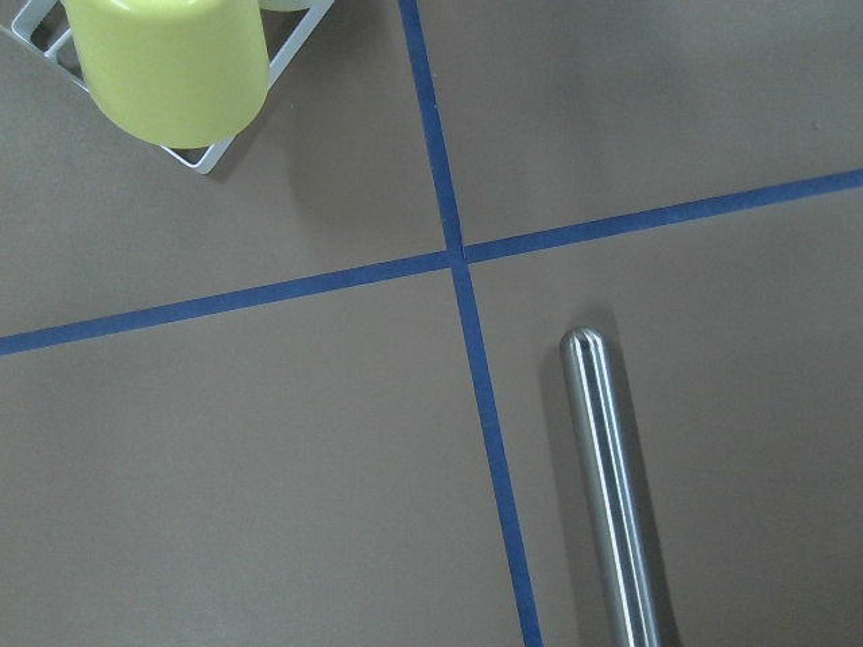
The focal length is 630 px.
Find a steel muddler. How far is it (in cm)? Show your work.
Pixel: (614, 498)
Edges: (588, 492), (631, 485)
Size in pixels = sqrt((631 - 588)**2 + (492 - 485)**2) = 44 px
True size ~ 2.3 cm
Depth = focal length * true size / size in pixels = 630 * 2.3 / 44 = 32.9 cm
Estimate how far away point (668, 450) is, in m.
0.34
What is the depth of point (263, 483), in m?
0.34
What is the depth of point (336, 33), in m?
0.35
